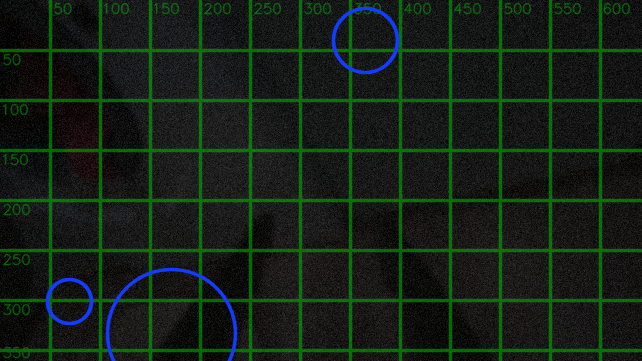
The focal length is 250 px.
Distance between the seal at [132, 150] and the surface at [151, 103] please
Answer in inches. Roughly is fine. Measured in 3D, the distance from the seal at [132, 150] to the surface at [151, 103] is 4 in.
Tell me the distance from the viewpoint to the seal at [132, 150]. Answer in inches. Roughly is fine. The distance between the camera and the seal at [132, 150] comes out to 13 in.
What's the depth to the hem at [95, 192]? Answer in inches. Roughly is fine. The hem at [95, 192] sits 14 in from the camera.
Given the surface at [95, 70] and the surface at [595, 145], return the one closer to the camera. The nearer to the camera, of the surface at [95, 70] and the surface at [595, 145], is the surface at [95, 70].
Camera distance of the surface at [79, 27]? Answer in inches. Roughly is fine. The distance between the camera and the surface at [79, 27] comes out to 8 in.
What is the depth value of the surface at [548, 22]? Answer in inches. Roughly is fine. The surface at [548, 22] is at a depth of 8 in.
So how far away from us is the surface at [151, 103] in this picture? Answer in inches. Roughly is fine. Looking through the camera, the surface at [151, 103] is about 11 in away.
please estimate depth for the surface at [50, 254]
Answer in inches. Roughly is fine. The depth at the surface at [50, 254] is 25 in.
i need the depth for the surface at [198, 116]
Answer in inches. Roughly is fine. The surface at [198, 116] is at a depth of 11 in.
